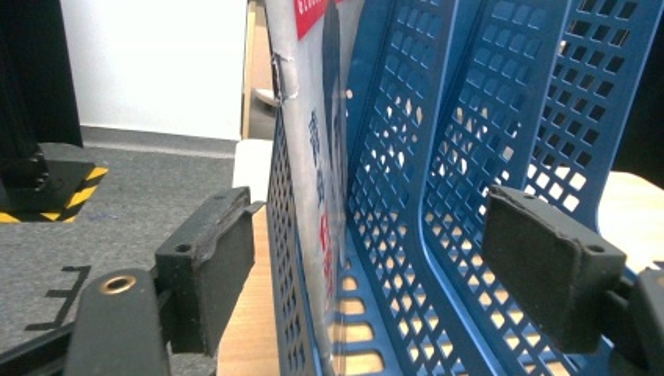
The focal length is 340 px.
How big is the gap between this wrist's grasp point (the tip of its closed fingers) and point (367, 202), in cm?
20.1

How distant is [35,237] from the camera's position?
100.8 centimetres

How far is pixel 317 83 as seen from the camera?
124 millimetres

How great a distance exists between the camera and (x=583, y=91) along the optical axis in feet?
0.940

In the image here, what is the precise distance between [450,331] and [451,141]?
194 millimetres

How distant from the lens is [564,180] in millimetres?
300

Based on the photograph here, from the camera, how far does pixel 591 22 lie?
28.5cm

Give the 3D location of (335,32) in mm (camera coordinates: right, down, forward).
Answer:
(3, -91, 198)

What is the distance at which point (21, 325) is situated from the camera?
31.45 inches

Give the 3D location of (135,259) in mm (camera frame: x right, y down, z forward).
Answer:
(-592, 218, 1017)

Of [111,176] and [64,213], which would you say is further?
[111,176]

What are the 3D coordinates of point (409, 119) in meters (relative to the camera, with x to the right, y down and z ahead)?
(0.056, -0.049, 0.244)

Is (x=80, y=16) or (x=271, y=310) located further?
(x=80, y=16)

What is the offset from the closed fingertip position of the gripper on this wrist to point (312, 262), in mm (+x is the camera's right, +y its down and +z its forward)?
(-17, 20, 8)

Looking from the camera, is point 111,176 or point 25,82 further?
point 111,176

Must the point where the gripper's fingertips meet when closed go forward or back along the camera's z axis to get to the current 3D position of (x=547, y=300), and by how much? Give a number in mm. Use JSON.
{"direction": "back", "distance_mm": 38}

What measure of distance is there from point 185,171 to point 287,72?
4.881 feet

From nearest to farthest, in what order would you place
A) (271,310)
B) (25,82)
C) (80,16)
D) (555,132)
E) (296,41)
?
(296,41) → (271,310) → (555,132) → (25,82) → (80,16)

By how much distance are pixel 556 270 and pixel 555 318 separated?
0.010 meters

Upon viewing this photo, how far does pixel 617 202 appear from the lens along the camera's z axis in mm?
560

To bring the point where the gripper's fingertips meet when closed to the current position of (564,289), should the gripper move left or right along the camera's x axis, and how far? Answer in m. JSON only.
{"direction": "right", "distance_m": 0.038}

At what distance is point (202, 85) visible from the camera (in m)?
1.427

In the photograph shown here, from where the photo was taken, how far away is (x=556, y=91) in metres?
0.312

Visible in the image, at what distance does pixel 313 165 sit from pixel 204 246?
0.050m

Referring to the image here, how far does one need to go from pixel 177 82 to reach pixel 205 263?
1.534 meters

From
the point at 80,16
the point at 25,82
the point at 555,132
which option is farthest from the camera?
the point at 80,16

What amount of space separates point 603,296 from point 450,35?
0.567 ft
